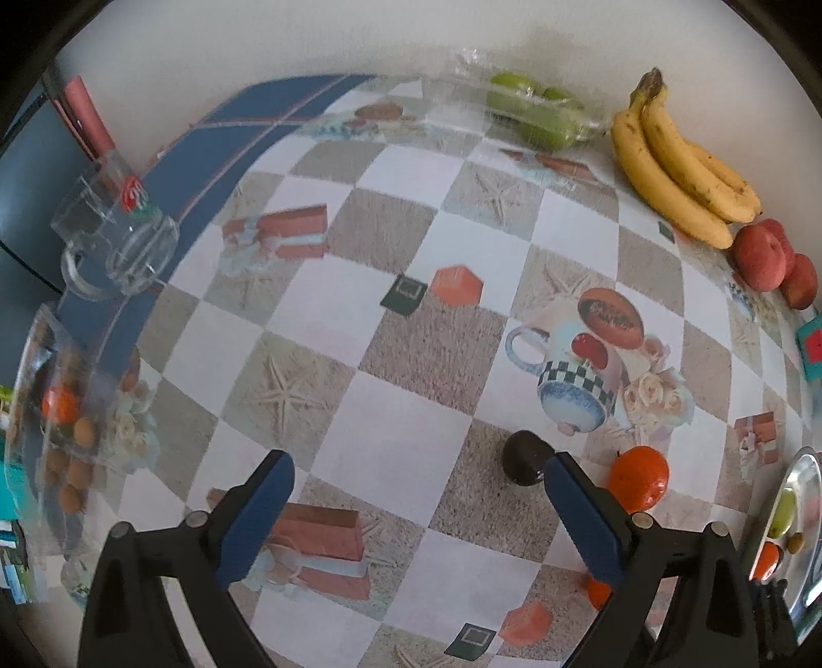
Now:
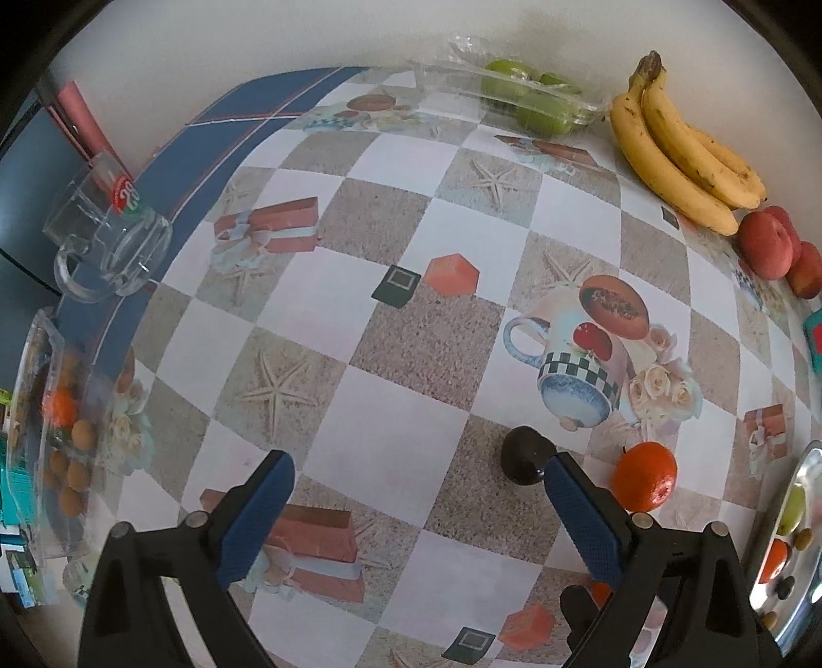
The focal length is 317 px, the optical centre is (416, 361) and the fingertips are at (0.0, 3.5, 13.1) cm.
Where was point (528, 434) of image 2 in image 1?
[528, 438]
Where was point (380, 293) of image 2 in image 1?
[388, 301]
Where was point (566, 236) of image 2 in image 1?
[566, 249]
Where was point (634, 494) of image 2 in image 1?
[629, 496]
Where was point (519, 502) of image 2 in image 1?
[518, 503]
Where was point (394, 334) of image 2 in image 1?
[401, 341]
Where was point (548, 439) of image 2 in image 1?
[547, 443]
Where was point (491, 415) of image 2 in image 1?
[493, 419]
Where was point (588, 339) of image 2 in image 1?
[585, 348]
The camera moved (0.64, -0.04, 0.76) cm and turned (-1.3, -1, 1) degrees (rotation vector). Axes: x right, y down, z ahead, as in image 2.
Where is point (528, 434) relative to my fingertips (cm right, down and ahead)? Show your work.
In image 1: (528, 438)
Lens distortion: small
Corrected for the turn = (528, 438) rotated by (1.3, 1, -1) degrees = (535, 429)
Shift in x = 535 - 528 = 7 px, too small to triangulate
Depth by eye ≈ 13.4 cm
Right of the camera ≈ 5.0 cm
Down from the camera ≈ 3.3 cm
Offset = (right, down, depth) - fingertips = (5.0, 3.3, 13.4) - (0.0, 3.5, 13.1) = (5.0, -0.2, 0.3) cm
Is that point where the fingertips would close? no
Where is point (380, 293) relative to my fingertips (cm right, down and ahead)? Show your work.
In image 1: (388, 301)
Lens distortion: small
Corrected for the turn = (388, 301) rotated by (1.3, 1, -1) degrees = (392, 294)
Shift in x = 392 - 380 = 12 px
Pixels from centre = 392 - 416 = -24 px
Depth = (focal length · move right - pixels from centre · move ahead) / shift = (317 · 0.64 - (-24) · 0.76) / 12 = (202.88 - (-18.24)) / 12 = 221.12 / 12 = 18.4 cm
Right of the camera = (x - centre x) · depth / focal length = (380 - 416) · 18.4 / 317 = -2.1 cm
Down from the camera = (y - centre y) · depth / focal length = (293 - 361) · 18.4 / 317 = -3.9 cm
Offset = (right, down, depth) - fingertips = (-2.1, -3.9, 18.4) - (0.0, 3.5, 13.1) = (-2.1, -7.4, 5.3) cm
Is that point where the fingertips would close? no
